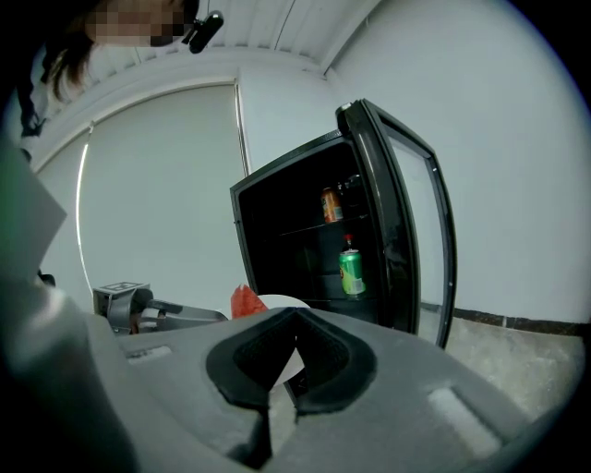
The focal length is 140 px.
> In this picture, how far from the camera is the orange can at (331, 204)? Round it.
~41 cm
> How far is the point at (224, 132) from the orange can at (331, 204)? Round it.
~109 cm
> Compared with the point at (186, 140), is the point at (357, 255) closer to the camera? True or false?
True
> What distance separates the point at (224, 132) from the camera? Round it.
~87 cm
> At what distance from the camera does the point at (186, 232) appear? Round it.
~77 cm
